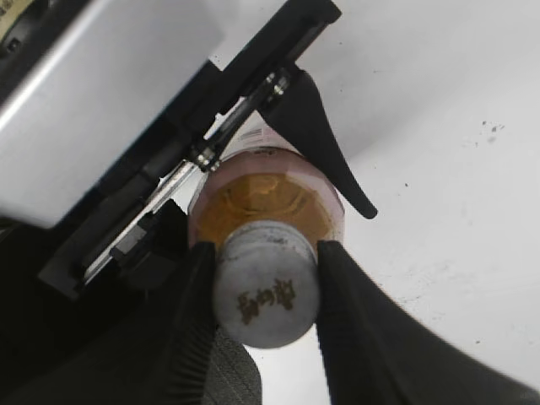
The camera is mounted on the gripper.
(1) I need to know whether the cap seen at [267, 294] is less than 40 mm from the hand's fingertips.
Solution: yes
